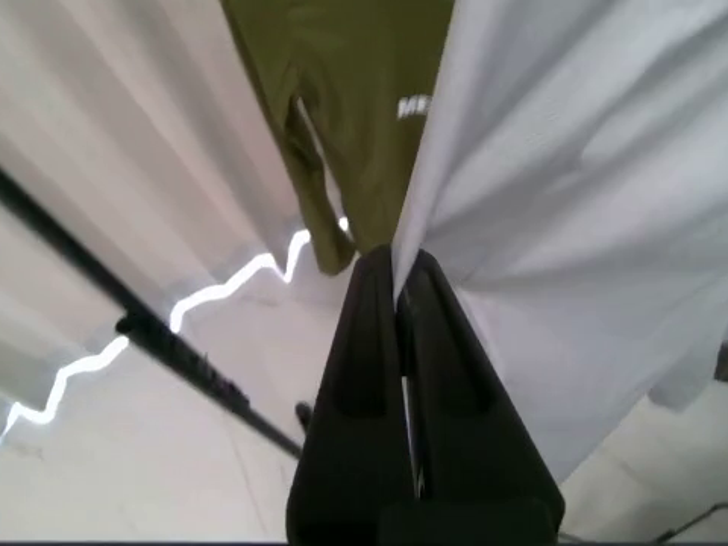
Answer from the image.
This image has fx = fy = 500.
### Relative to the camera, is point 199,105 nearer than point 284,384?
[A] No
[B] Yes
B

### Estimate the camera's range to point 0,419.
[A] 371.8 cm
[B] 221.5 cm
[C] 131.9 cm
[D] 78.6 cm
C

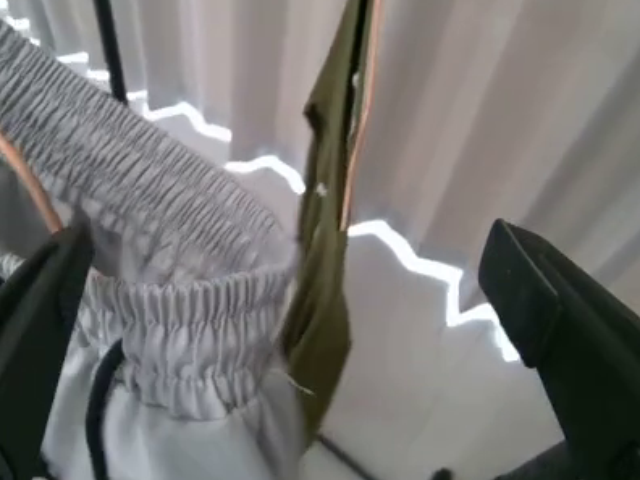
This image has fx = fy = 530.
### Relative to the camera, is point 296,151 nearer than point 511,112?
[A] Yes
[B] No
B

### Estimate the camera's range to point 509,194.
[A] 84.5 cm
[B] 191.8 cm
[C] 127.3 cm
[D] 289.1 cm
C

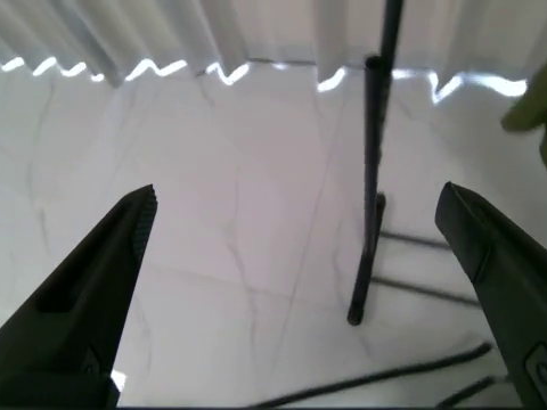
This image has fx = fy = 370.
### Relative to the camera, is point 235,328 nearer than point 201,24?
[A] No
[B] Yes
B

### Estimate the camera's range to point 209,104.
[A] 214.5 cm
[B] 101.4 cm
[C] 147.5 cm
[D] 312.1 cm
C

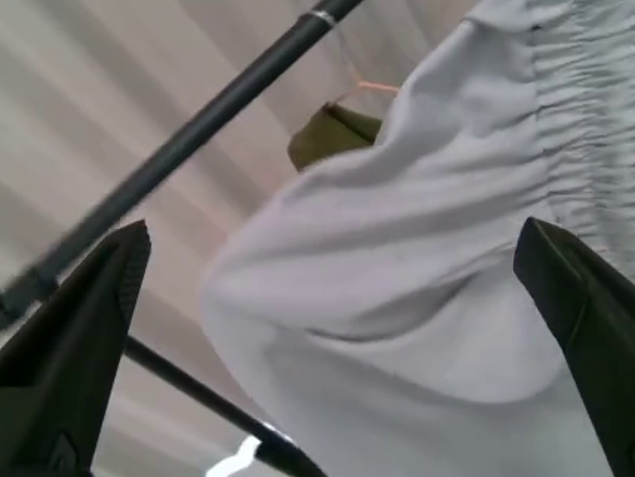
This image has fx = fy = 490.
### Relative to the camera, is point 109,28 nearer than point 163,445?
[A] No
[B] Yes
B

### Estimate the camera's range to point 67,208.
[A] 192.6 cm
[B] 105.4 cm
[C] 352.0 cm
B

